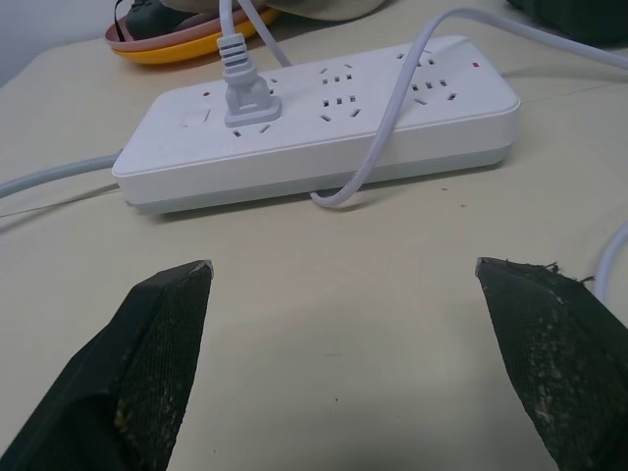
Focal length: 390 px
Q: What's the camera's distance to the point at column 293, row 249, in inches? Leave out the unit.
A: 6.9
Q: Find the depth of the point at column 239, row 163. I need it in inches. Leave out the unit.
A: 7.3
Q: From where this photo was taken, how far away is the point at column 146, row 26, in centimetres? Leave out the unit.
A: 38.9
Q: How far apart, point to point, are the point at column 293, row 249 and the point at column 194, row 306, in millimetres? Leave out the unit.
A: 89
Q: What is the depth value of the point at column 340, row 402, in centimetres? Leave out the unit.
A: 11.7
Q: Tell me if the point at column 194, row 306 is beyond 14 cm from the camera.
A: no
